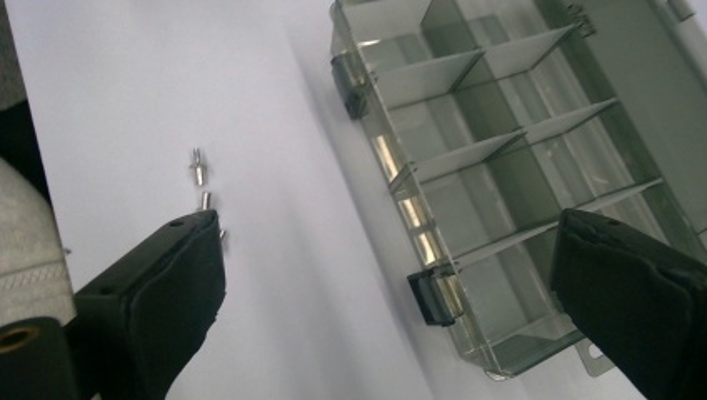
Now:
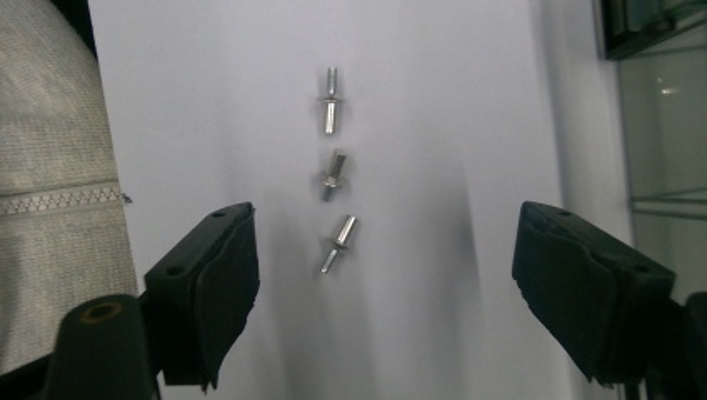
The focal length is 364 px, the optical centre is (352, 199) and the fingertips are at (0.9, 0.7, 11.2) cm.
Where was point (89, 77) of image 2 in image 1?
[27, 195]
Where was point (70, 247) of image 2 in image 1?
[14, 317]
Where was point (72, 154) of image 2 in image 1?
[15, 248]
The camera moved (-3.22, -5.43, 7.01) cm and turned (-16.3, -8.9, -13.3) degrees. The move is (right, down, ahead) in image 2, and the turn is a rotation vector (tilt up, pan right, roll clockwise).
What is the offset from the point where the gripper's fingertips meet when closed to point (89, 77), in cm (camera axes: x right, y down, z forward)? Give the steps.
In image 1: (27, 195)
Lens distortion: small
With the camera's turn undone = (27, 195) rotated by (16.3, 8.9, 13.3) degrees = (119, 29)
Shift in y = 29 - 77 = -48 px
Pixels from centre = 29 - 199 = -170 px
Depth = (focal length * move down - pixels from centre * move ahead) / shift = (364 * (-5.43) - (-170) * 7.01) / (-48) = (-1976.52 - (-1191.7)) / (-48) = -784.82 / (-48) = 16.4 cm
Right of the camera: about -12.0 cm
Down from the camera: about -5.6 cm
Offset = (right, down, depth) - fingertips = (-12.0, -5.6, 16.4) - (0.9, 0.7, 11.2) = (-12.9, -6.3, 5.2) cm
Is that point where the fingertips would close? no
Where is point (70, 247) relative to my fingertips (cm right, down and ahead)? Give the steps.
In image 1: (14, 317)
Lens distortion: small
With the camera's turn undone = (14, 317) rotated by (16.3, 8.9, 13.3) degrees = (107, 140)
Shift in y = 140 - 247 = -107 px
Pixels from centre = 140 - 199 = -59 px
Depth = (focal length * move down - pixels from centre * move ahead) / shift = (364 * (-5.43) - (-59) * 7.01) / (-107) = (-1976.52 - (-413.59)) / (-107) = -1562.93 / (-107) = 14.6 cm
Right of the camera = (x - centre x) * depth / focal length = (70 - 352) * 14.6 / 364 = -11.3 cm
Down from the camera = (y - centre y) * depth / focal length = (247 - 199) * 14.6 / 364 = 1.9 cm
Offset = (right, down, depth) - fingertips = (-11.3, 1.9, 14.6) - (0.9, 0.7, 11.2) = (-12.2, 1.2, 3.4) cm
Is that point where the fingertips would close? no
